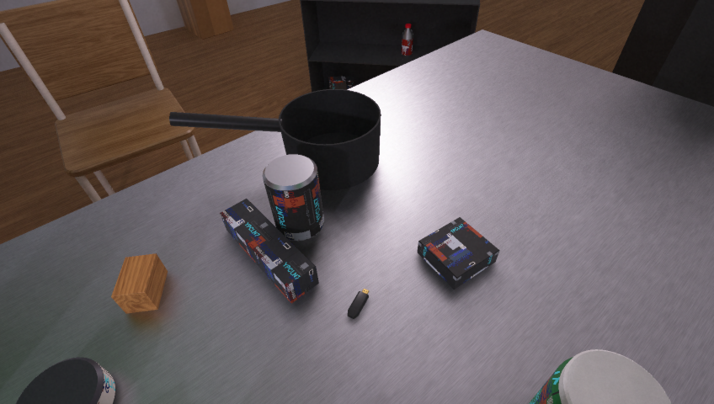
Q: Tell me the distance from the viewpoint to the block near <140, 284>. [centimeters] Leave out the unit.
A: 48.1
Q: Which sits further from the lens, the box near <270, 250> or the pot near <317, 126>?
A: pot
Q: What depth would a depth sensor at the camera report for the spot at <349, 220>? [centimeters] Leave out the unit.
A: 60.1
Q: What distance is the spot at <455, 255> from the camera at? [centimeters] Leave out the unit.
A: 51.3
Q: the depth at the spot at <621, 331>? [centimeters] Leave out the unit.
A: 46.1
